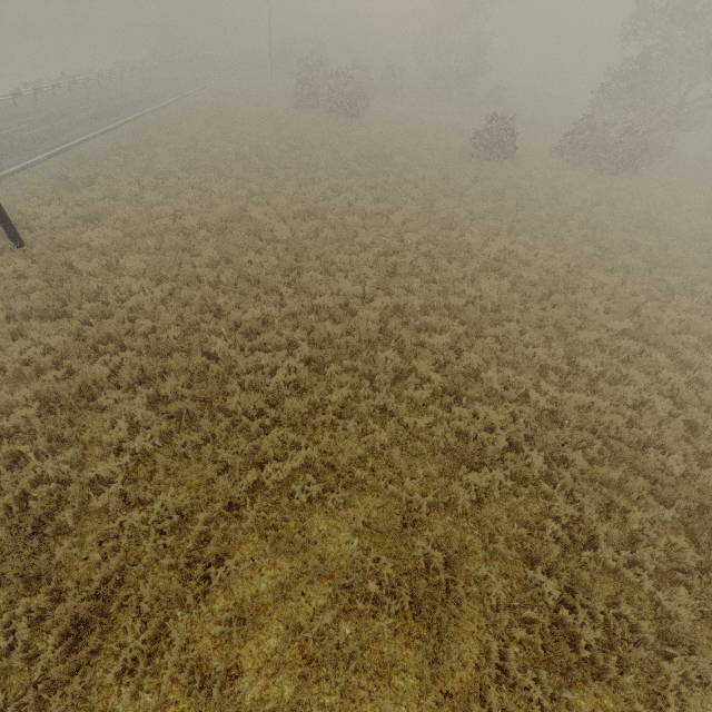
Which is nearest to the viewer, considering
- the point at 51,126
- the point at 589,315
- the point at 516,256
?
the point at 589,315

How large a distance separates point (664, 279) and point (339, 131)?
21.3m

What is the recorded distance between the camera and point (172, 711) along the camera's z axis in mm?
4520

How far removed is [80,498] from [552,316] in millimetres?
12114

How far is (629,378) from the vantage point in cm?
909

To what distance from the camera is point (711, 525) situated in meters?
6.28

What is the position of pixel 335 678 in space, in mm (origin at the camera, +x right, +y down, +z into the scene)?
(-281, 4403, 4867)

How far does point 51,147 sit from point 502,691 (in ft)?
88.4

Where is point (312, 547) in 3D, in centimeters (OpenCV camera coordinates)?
(-74, 324, 602)

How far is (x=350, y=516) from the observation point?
6078 millimetres

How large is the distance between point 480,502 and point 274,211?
530 inches

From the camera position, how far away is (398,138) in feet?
84.3

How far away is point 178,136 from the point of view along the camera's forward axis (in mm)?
21531

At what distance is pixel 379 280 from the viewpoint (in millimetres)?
11305

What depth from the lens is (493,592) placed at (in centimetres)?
538

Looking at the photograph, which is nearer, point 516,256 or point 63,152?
point 516,256

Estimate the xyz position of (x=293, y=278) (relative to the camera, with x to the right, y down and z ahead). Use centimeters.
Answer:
(-203, -250, 1151)

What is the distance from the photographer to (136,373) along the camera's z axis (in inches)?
312

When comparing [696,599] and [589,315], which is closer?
[696,599]

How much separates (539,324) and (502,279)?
91.1 inches

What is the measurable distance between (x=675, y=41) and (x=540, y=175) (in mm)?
12355

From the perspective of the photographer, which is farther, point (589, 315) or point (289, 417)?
point (589, 315)

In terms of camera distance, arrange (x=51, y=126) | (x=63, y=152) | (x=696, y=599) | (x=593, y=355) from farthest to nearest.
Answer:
(x=51, y=126), (x=63, y=152), (x=593, y=355), (x=696, y=599)
